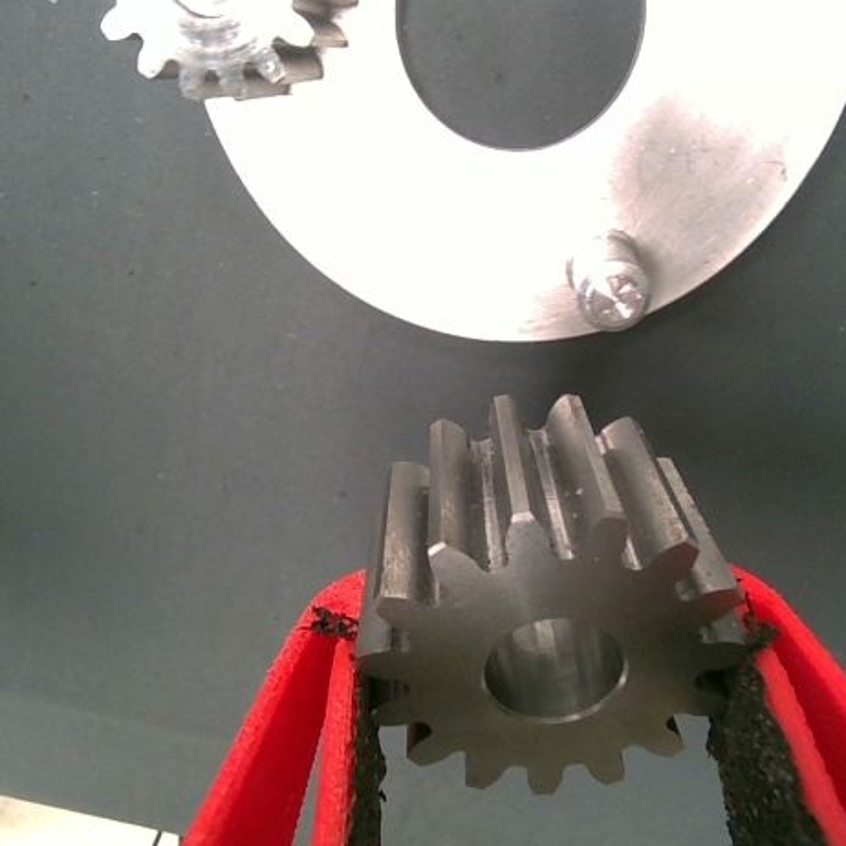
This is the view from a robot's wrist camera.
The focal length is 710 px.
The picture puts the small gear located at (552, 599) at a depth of seven centimetres.
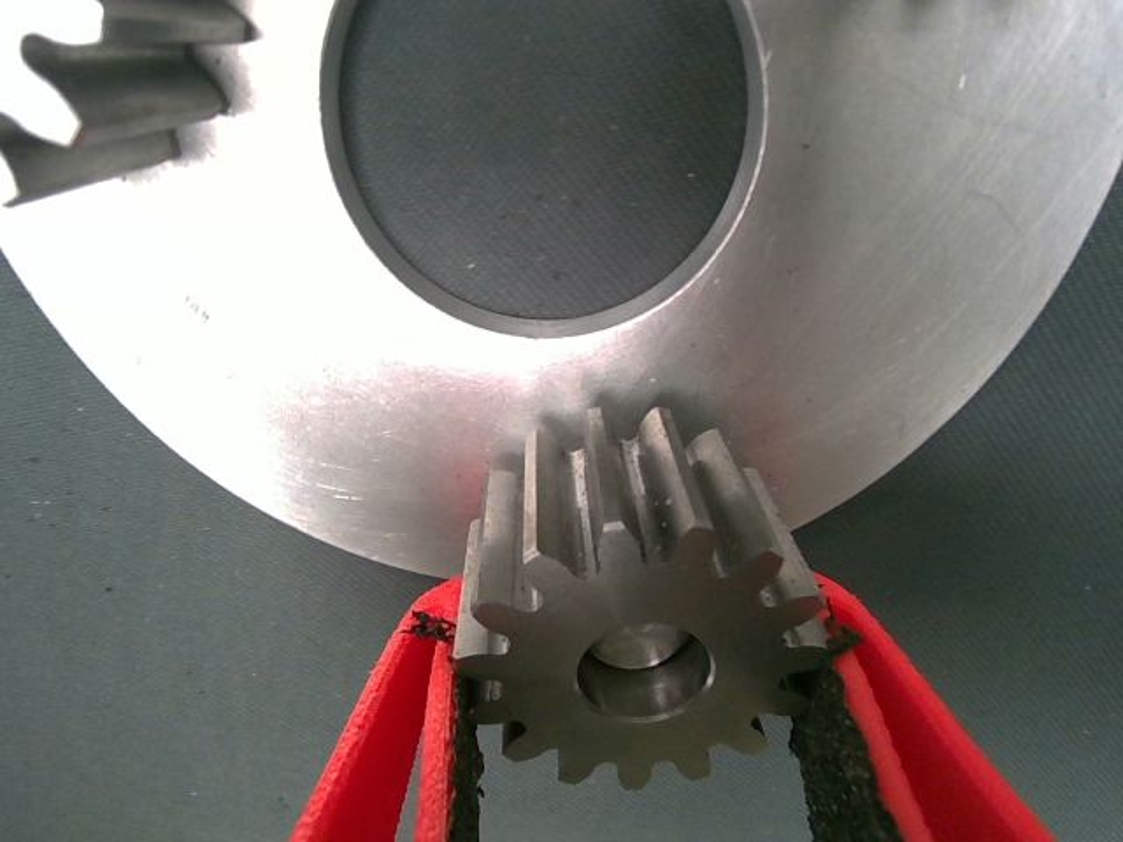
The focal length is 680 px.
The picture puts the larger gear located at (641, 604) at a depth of seven centimetres.
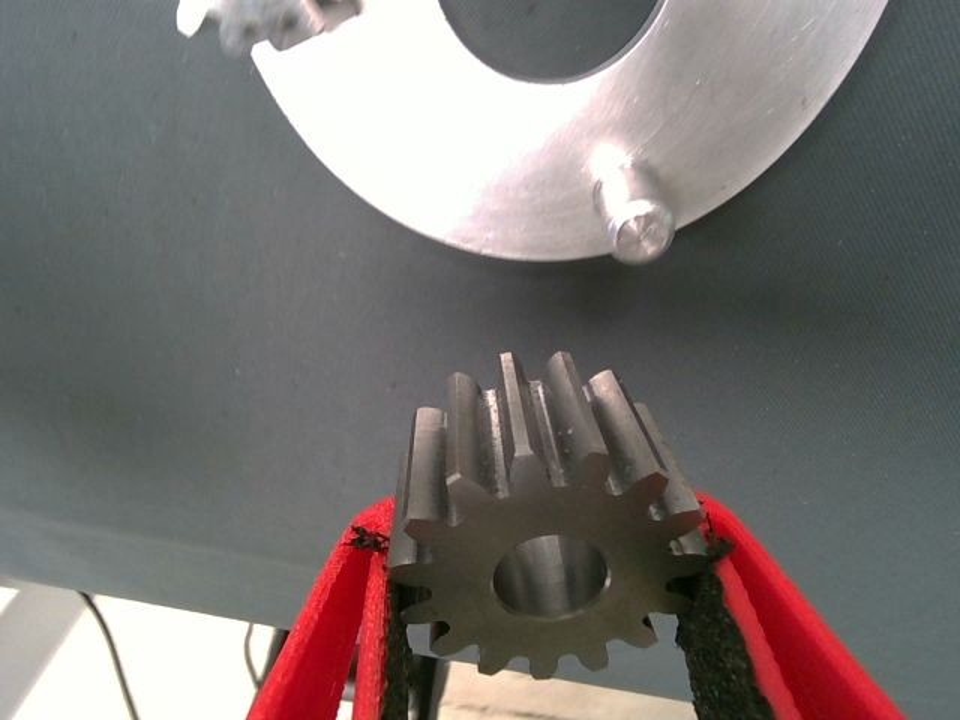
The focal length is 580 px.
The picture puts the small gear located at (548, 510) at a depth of seven centimetres.
